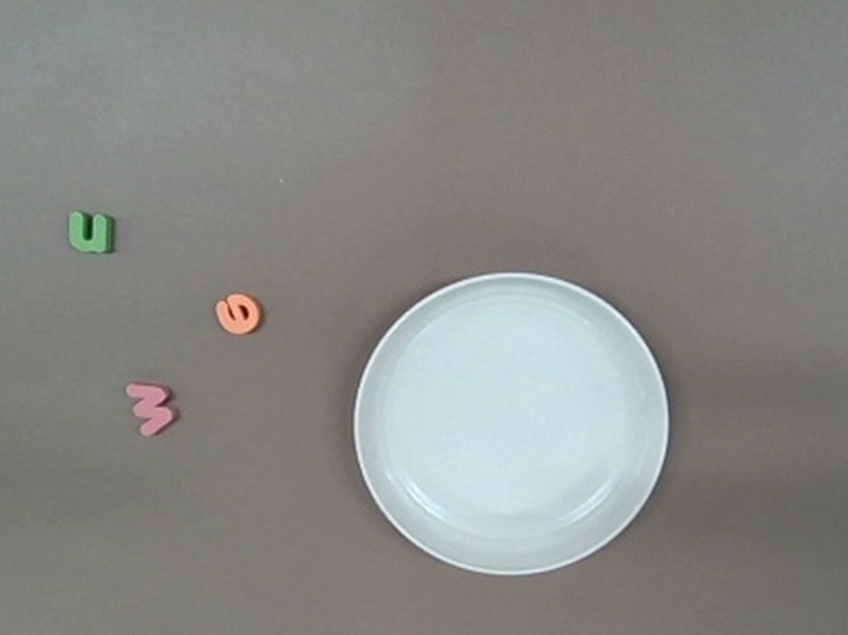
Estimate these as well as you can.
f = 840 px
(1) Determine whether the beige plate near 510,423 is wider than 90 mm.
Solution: Yes
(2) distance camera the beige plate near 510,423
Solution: Approximately 55.1 cm.
